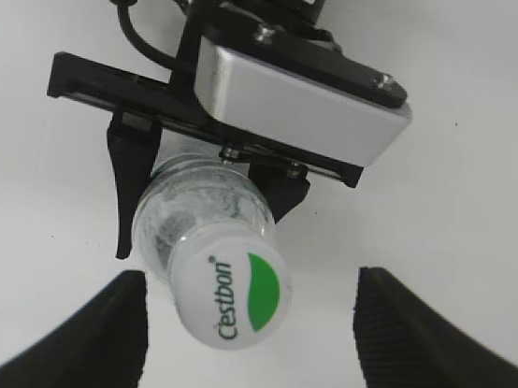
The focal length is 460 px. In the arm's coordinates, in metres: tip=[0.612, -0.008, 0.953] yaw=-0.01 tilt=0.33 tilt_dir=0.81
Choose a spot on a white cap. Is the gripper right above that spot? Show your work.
White cap: pixel (231, 297)
Going straight down, the gripper lands at: (255, 303)
Gap right in the picture ≈ -0.007 m
Gap up in the picture ≈ 0.006 m
Picture right, in the arm's axes = (cos(yaw), sin(yaw)) = (cos(-0.01), sin(-0.01)) = (1.000, -0.010)
Picture up, in the arm's axes = (-sin(yaw), cos(yaw)) = (0.010, 1.000)
Move = gap right × picture right + gap up × picture up = -0.007 × (1.000, -0.010) + 0.006 × (0.010, 1.000) = (-0.007, 0.006) m
Target = tip + move = (0.612, -0.008) + (-0.007, 0.006) = (0.605, -0.002) m
Length of the move = √((-0.007)² + 0.006²) = 0.009 m
Lined up (within 0.02 m)? 0.009 < 0.02, so yes
